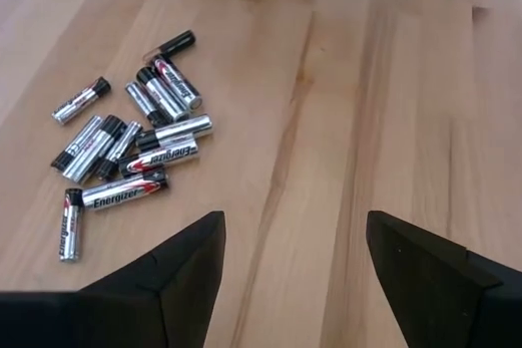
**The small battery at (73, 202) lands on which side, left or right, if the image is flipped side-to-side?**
right

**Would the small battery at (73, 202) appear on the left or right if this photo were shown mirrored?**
right

